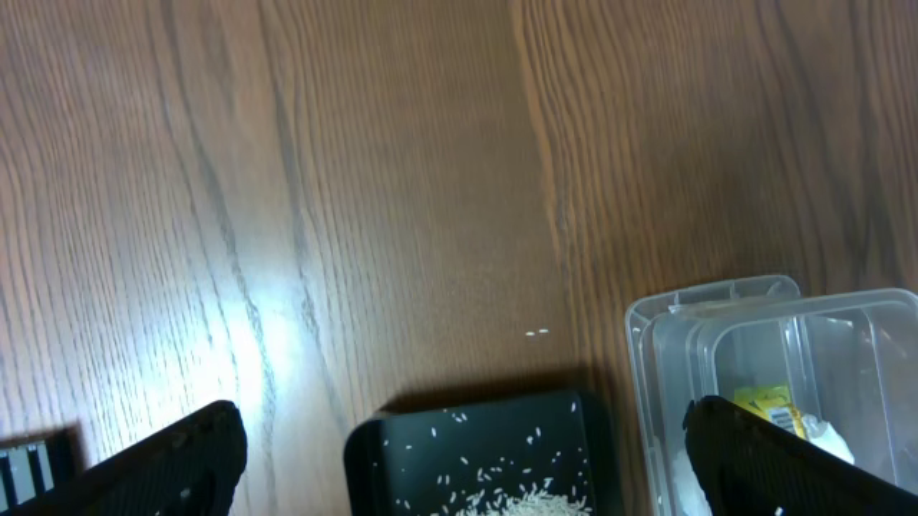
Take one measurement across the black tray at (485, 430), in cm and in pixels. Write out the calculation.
Physical size ≈ 20.8 cm
Edge pixels: (344, 454), (614, 452)
Size in pixels = √((614 − 344)² + (454 − 452)²) = 270 px
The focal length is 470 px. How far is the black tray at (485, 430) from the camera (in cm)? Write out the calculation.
Distance = focal length × physical size / size in pixels = 470 × 20.8 / 270 = 36.2 cm
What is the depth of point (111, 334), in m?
0.350
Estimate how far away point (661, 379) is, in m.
0.367
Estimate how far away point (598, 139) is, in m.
0.369
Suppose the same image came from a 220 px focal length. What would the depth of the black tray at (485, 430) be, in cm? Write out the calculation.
Distance = focal length × physical size / size in pixels = 220 × 20.8 / 270 = 16.9 cm
